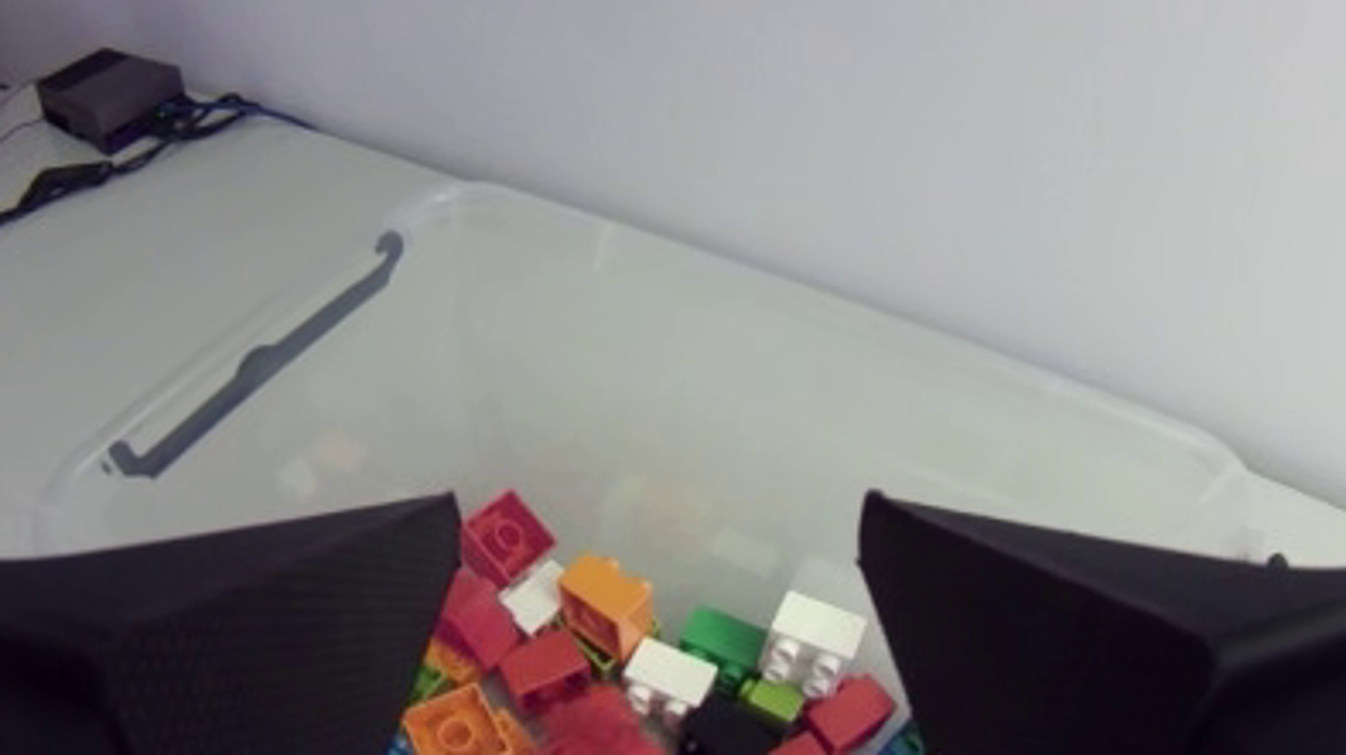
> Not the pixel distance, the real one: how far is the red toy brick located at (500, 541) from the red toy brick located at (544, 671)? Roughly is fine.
59mm
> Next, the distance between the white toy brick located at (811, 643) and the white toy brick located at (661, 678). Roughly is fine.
60mm
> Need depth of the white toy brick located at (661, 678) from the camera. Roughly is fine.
272mm
